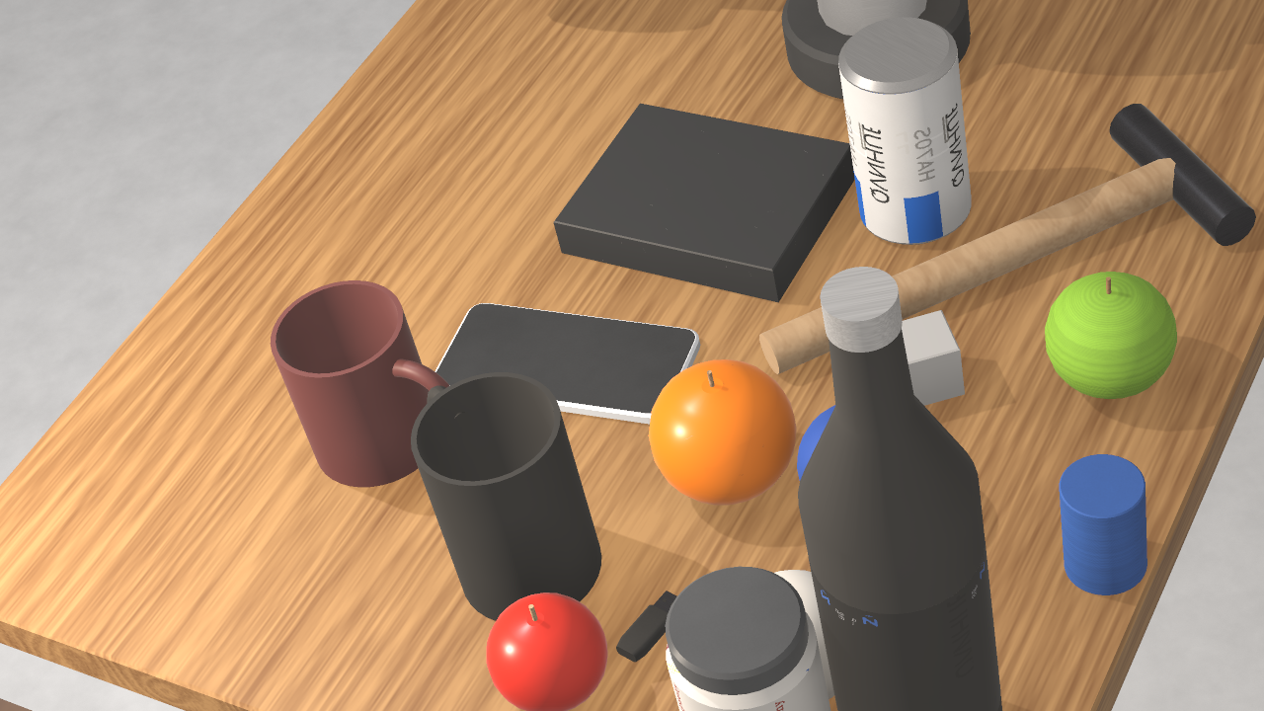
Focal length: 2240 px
Of the two, the mug at (x=360, y=398) and the jar at (x=744, y=645), the one nearest the camera is the jar.
Seen from the camera, the cylinder at (x=1103, y=523) lies at a depth of 107.2 cm.
The plug at (x=646, y=629) sits 113.7 cm from the camera.
The spot at pixel (x=963, y=413) is at a depth of 121.3 cm.
Seen from the camera, the spot at pixel (x=552, y=367) lies further off than the spot at pixel (x=890, y=641) by about 32.9 cm.
The spot at pixel (x=1124, y=286) appears at a camera distance of 117.0 cm.
The spot at pixel (x=950, y=172) has a depth from the camera of 127.7 cm.
